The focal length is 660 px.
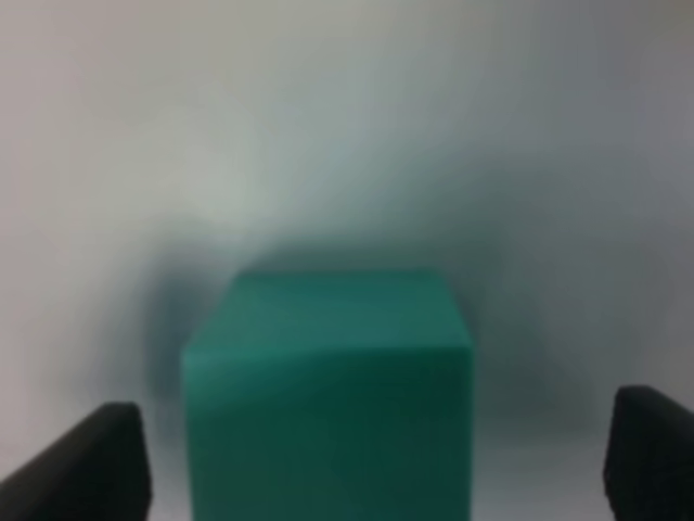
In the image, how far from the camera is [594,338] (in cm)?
14.3

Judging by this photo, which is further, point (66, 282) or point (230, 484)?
point (66, 282)

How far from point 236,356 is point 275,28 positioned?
0.064 metres

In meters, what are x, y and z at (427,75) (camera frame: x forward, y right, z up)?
(0.129, 0.015, 0.036)

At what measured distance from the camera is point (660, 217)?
137 millimetres

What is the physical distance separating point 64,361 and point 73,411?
1.2 cm

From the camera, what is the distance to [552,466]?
0.492ft

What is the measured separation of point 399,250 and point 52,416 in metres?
0.083

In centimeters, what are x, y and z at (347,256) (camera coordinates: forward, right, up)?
(14.0, 0.0, 0.1)

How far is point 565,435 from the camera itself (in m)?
0.149

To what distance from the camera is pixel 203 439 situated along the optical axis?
10.1 centimetres

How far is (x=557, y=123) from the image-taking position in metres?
0.132

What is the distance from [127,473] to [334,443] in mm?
31

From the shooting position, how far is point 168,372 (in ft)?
0.474

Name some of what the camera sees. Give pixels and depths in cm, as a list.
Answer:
- teal-green cube (331, 392): 10.0 cm

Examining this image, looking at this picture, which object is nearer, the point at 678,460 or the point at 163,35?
the point at 678,460

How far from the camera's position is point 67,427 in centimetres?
14.6

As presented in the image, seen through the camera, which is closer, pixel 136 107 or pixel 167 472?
pixel 136 107
